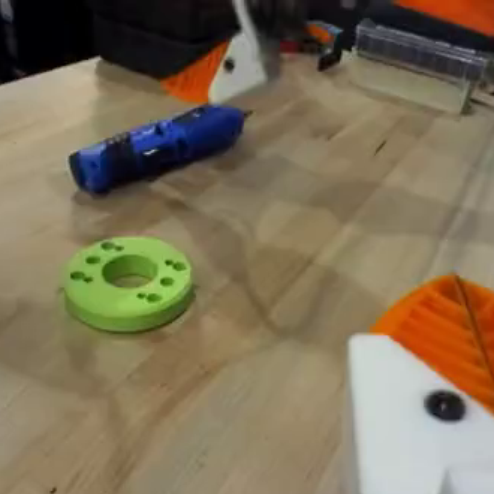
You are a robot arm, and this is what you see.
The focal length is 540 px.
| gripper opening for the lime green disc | 0.084 metres |
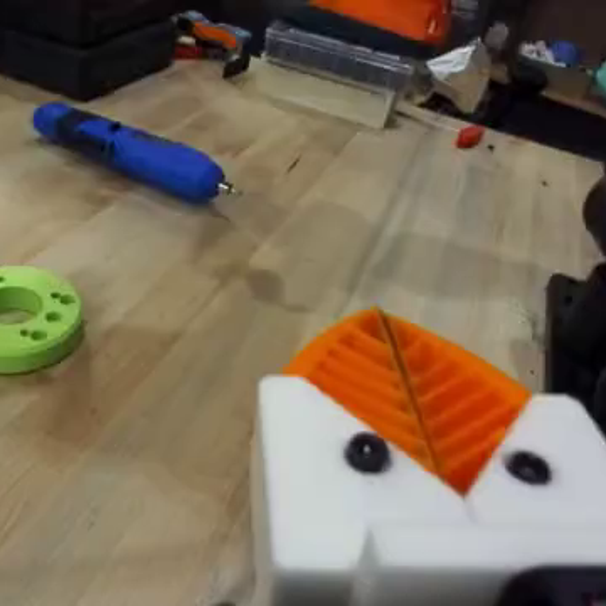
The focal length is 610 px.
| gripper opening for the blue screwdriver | 0.042 metres |
